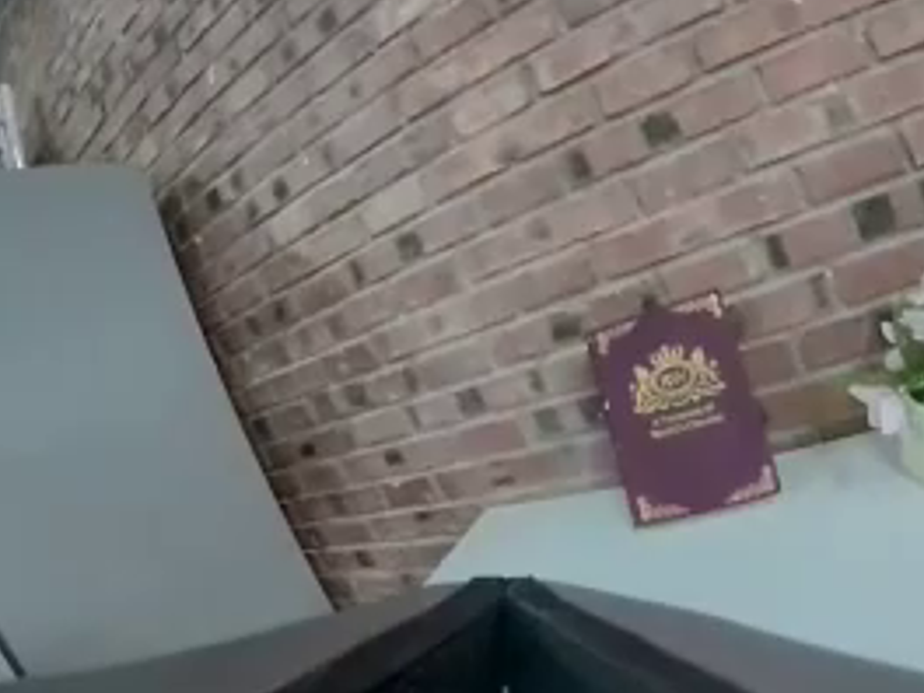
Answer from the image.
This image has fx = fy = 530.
real length of the purple book at <687, 425>: 21.6 centimetres.
the purple book at <687, 425> width: 14.9 centimetres.
